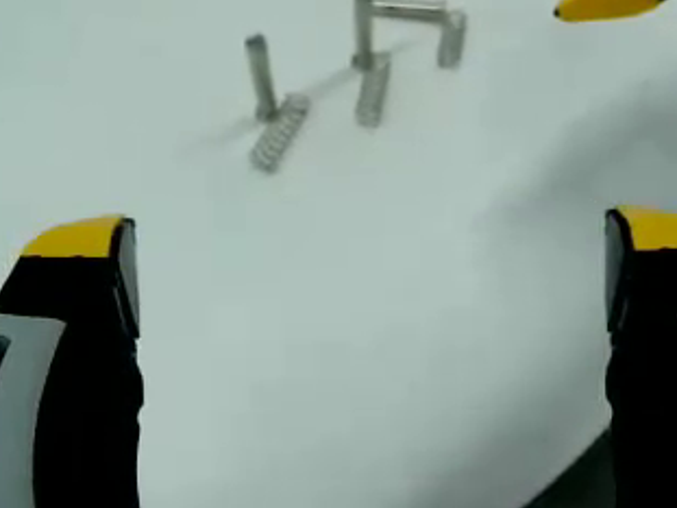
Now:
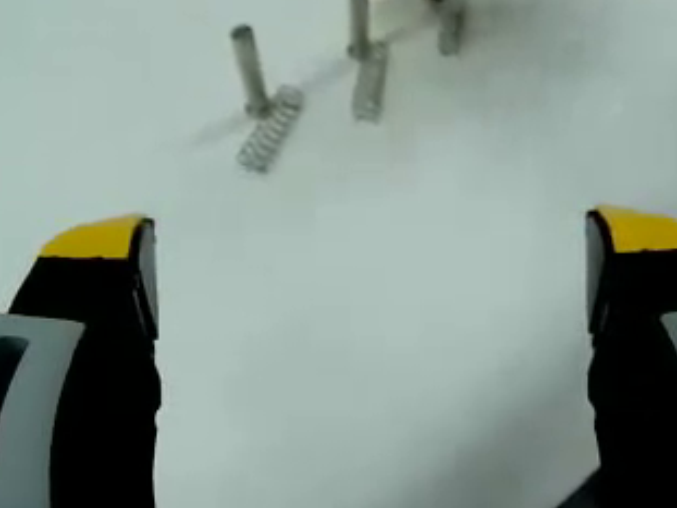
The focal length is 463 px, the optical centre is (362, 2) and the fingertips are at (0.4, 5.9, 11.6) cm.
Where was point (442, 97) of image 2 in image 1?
[442, 106]
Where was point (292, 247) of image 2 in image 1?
[298, 243]
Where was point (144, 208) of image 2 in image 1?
[136, 208]
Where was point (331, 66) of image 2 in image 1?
[336, 75]
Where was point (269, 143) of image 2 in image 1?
[277, 145]
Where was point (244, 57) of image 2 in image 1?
[257, 64]
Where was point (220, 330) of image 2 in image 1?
[227, 321]
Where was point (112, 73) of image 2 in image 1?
[125, 76]
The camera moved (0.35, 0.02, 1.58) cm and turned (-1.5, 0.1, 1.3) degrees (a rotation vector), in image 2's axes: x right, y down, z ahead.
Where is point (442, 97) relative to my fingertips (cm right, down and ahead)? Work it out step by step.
Match in image 1: (442, 106)
Lens distortion: small
Without the rotation = (442, 106) rotated by (1.5, -0.1, -1.3) degrees = (443, 91)
Parallax in y = 91 - 97 = -6 px, too small to triangulate
Depth by eye ≈ 26.5 cm
Right of the camera = (x - centre x) · depth / focal length = (442 - 362) · 26.5 / 463 = 4.6 cm
Down from the camera = (y - centre y) · depth / focal length = (97 - 2) · 26.5 / 463 = 5.4 cm
From the fingertips = (right, down, depth) - fingertips = (4.6, 5.4, 26.5) - (0.4, 5.9, 11.6) = (4.2, -0.5, 14.9) cm
Between the fingers? no
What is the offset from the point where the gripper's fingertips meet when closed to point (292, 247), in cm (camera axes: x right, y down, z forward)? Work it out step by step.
Match in image 1: (298, 243)
Lens distortion: noticeable, but triangulation still works here
Without the rotation = (298, 243) rotated by (1.5, -0.1, -1.3) degrees = (303, 229)
Parallax in y = 229 - 247 = -18 px
Pixels from centre = 229 - 2 = 227 px
Depth = (focal length · move down - pixels from centre · move ahead) / parallax = (463 · 0.02 - 227 · 1.58) / (-18) = (9.26 - 358.66) / (-18) = -349.4 / (-18) = 19.4 cm
Right of the camera ≈ -3.3 cm
Down from the camera ≈ 11.5 cm
From the fingertips = (right, down, depth) - fingertips = (-3.3, 11.5, 19.4) - (0.4, 5.9, 11.6) = (-3.7, 5.6, 7.8) cm
Between the fingers? no
